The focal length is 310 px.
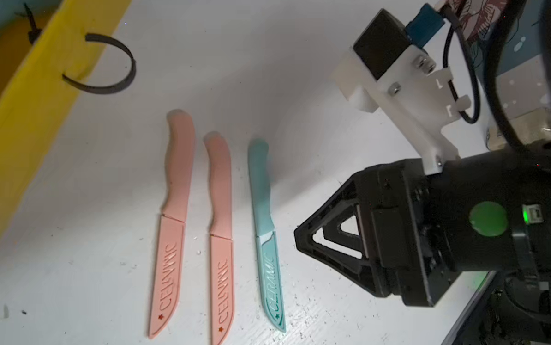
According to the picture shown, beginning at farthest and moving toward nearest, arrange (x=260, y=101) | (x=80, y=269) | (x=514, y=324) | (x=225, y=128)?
(x=514, y=324) → (x=260, y=101) → (x=225, y=128) → (x=80, y=269)

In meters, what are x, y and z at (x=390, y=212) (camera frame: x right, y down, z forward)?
(0.052, 0.017, 0.137)

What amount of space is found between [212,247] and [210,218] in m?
0.03

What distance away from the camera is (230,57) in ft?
1.07

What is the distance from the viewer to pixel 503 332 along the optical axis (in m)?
0.39

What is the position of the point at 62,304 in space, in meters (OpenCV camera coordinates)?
(-0.147, 0.086, 0.217)

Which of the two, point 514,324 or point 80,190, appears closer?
point 80,190

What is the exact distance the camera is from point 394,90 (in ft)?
0.53

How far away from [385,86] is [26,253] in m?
0.25

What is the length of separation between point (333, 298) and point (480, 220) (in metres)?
0.21

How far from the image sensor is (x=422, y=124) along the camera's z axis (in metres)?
0.16

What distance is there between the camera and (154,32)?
29.8 cm

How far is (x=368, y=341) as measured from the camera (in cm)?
31.6

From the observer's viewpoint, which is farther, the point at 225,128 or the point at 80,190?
the point at 225,128

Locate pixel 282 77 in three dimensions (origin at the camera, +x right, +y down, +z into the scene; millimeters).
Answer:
(9, -96, 352)

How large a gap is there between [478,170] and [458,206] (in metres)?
0.02

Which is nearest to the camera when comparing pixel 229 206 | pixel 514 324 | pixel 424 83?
pixel 424 83

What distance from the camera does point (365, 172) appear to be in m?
0.15

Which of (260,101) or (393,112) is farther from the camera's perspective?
(260,101)

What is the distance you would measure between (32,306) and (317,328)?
0.23 m

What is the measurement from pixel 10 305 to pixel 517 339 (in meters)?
0.54

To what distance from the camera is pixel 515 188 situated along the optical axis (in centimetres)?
12.3

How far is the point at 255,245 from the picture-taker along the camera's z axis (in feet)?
0.95
